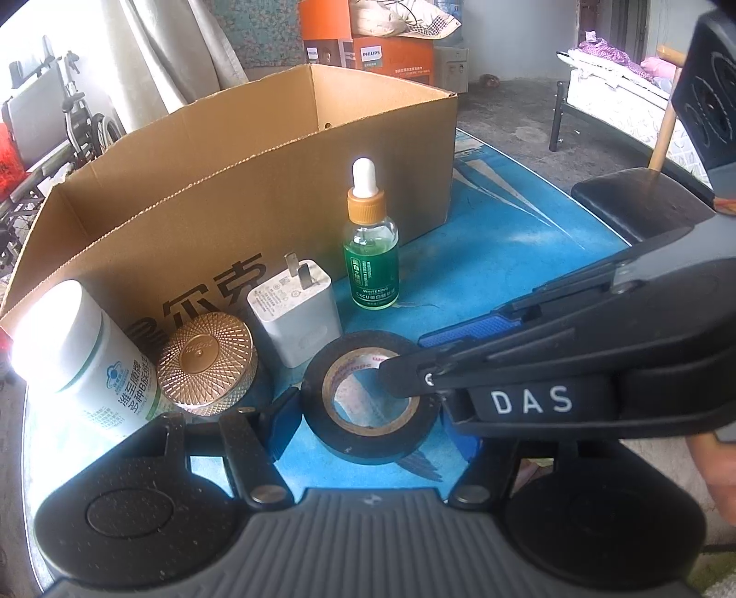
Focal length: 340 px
### To stack the gold-lidded jar on top of the small green dropper bottle at column 371, row 233, which way across the picture must the gold-lidded jar be moved, right or left?
right

### With the camera held level facing north, which way from centre lies the gold-lidded jar, east or west?
west

